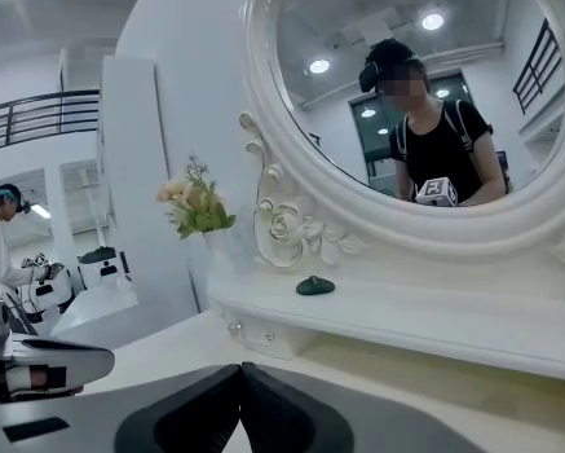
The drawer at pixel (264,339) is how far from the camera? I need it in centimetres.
24.8
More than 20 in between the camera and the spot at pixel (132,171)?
yep
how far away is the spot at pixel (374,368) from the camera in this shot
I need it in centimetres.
20.2
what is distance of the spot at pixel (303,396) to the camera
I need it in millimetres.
61
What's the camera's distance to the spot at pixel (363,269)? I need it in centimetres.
27.4
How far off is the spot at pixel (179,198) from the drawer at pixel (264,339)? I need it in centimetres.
29.2
